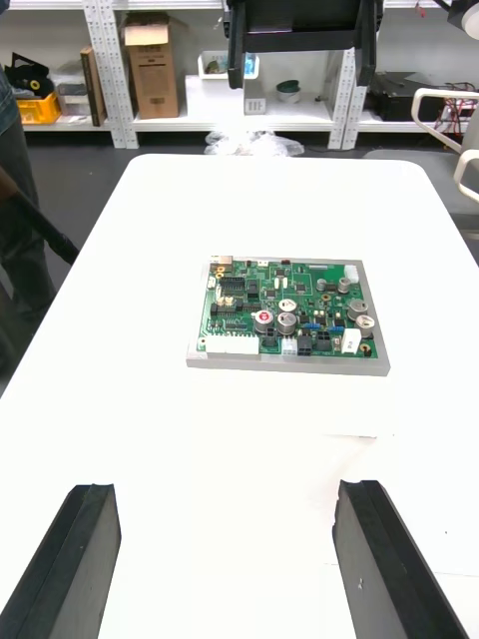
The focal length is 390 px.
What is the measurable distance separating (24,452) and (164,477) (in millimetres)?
175

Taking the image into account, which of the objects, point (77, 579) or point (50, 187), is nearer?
point (77, 579)

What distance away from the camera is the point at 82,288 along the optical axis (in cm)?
66.8

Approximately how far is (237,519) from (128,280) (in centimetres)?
43.2

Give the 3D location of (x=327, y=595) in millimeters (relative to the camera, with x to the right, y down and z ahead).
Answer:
(87, 264, 368)

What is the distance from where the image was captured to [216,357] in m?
0.38

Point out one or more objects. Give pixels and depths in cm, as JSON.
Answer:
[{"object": "board", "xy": [283, 315], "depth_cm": 40.0}]

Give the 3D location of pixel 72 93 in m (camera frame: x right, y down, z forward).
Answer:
(-1.094, -1.504, 2.590)

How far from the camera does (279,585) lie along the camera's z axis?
37.3 centimetres

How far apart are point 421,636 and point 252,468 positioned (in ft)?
1.31

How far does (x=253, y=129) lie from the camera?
2.62 meters

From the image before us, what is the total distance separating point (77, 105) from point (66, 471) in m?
2.88

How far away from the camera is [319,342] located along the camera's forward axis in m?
0.38

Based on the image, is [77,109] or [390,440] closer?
[390,440]

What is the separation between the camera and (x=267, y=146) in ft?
8.05

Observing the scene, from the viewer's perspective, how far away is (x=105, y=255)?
73.2 centimetres

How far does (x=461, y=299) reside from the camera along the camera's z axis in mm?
649

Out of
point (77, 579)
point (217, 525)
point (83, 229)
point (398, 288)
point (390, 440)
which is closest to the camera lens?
point (77, 579)
